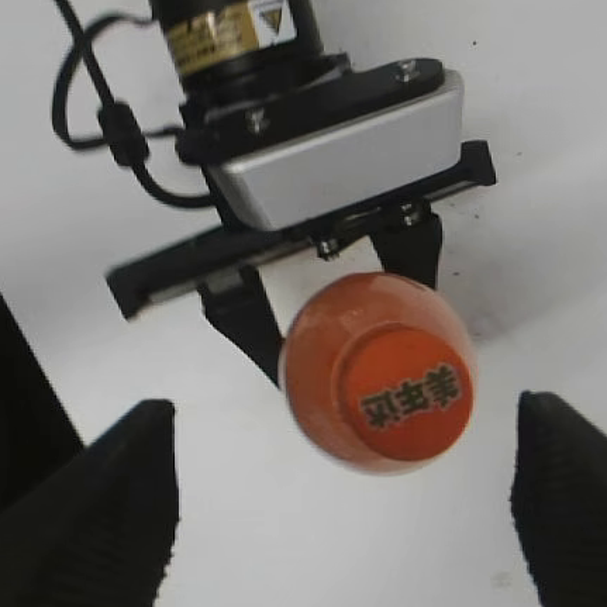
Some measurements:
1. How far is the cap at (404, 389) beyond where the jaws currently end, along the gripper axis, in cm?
2.6 centimeters
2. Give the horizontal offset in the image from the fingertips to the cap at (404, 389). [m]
0.012 meters right
